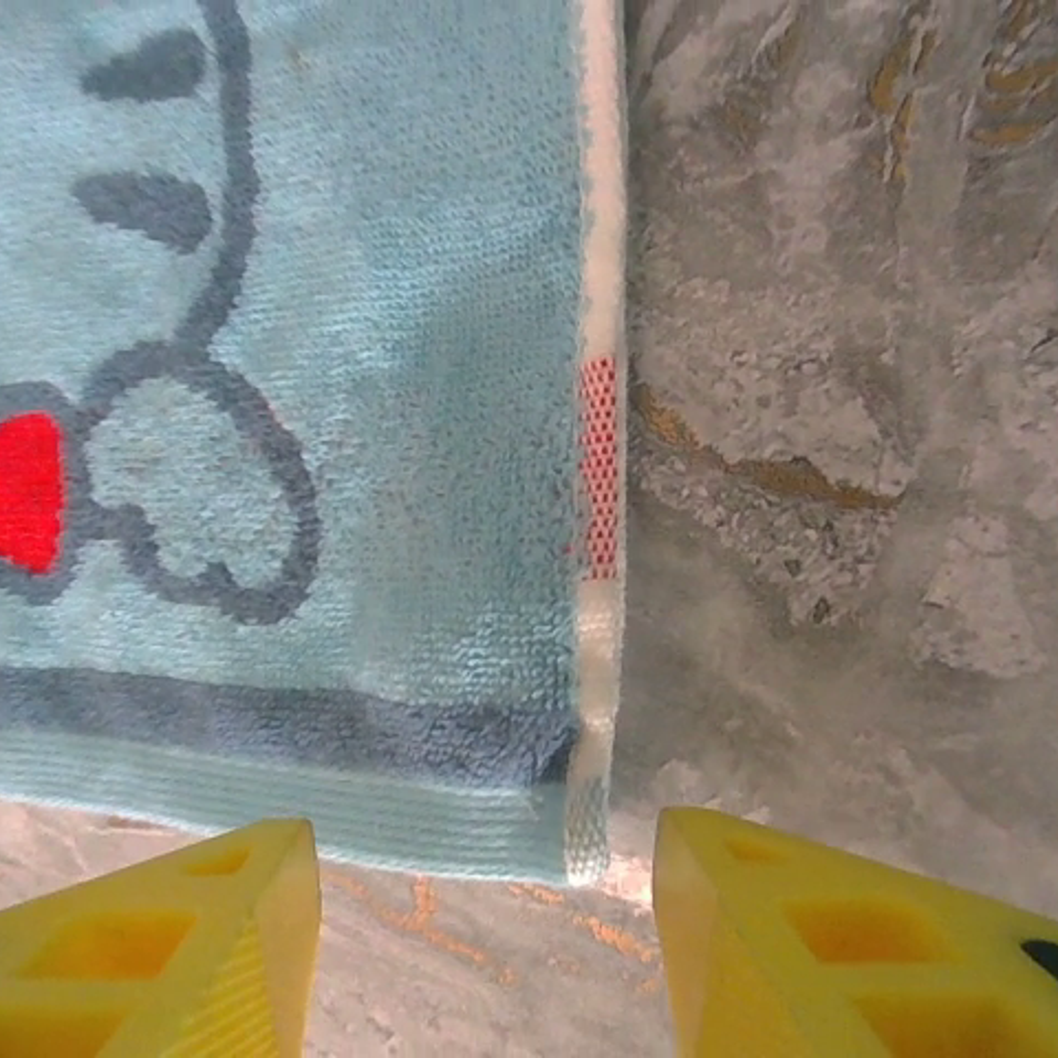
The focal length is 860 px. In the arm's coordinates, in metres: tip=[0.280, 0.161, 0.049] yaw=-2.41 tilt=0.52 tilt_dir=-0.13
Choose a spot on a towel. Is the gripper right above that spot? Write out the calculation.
Towel: at (197, 384)
Where the gripper would land: (556, 773)
Gap right in the picture: about -0.059 m
Gap up in the picture: about 0.057 m
Picture right, in the arm's axes = (cos(yaw), sin(yaw)) = (cos(-2.41), sin(-2.41)) = (-0.744, -0.668)
Picture up, in the arm's axes = (-sin(yaw), cos(yaw)) = (0.668, -0.744)
Move = gap right * picture right + gap up * picture up = -0.059 * (-0.744, -0.668) + 0.057 * (0.668, -0.744) = (0.082, -0.003) m
New position = tip + move = (0.280, 0.161) + (0.082, -0.003) = (0.362, 0.158) m
Distance to move = sqrt(0.082^2 + (-0.003)^2) = 0.082 m
Lined up (within 0.02 m)? 0.082 >= 0.02, so no
